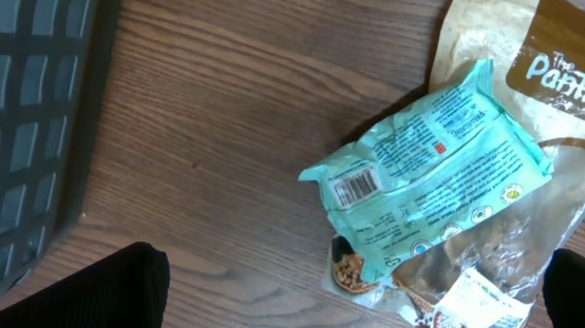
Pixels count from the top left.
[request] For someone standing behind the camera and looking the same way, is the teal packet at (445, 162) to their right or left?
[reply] right
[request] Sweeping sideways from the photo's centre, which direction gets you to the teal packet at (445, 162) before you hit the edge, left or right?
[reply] right
